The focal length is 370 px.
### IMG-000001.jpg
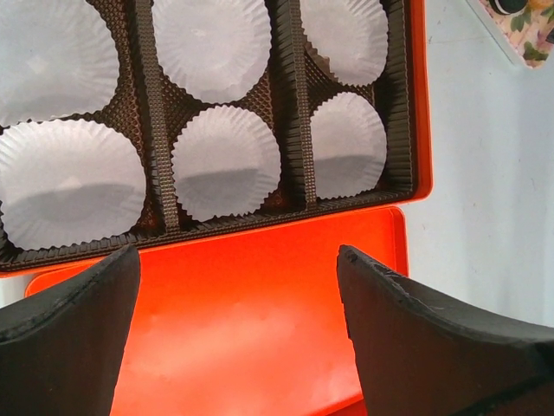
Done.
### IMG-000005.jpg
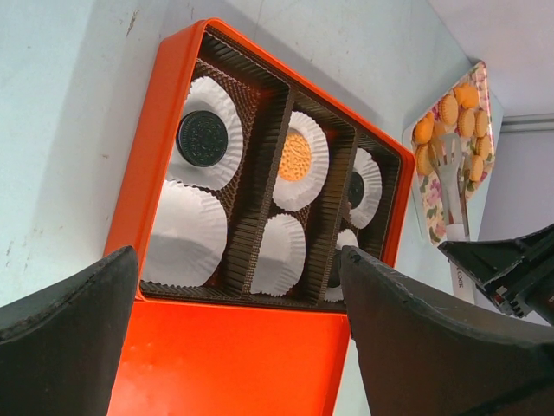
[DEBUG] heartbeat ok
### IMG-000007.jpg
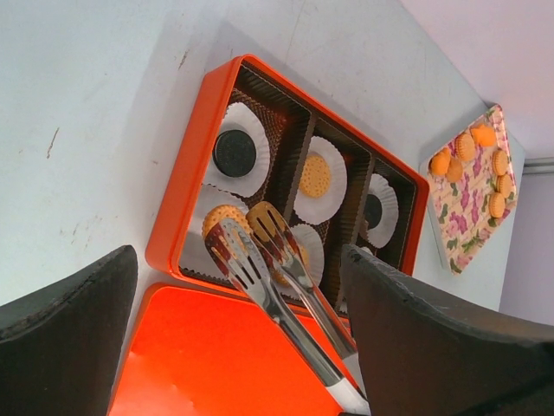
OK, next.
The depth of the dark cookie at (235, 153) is 360mm.
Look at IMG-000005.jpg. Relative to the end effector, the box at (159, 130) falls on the left.
